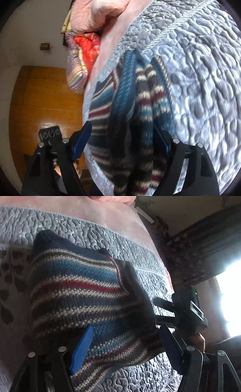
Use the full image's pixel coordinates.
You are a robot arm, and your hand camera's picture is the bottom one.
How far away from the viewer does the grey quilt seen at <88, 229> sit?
324 millimetres
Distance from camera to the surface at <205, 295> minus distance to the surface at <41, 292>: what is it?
1718 millimetres
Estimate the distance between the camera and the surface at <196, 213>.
1464 millimetres
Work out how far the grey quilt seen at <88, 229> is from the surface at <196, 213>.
2382 millimetres
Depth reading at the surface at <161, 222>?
1717 millimetres
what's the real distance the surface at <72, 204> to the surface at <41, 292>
399 millimetres
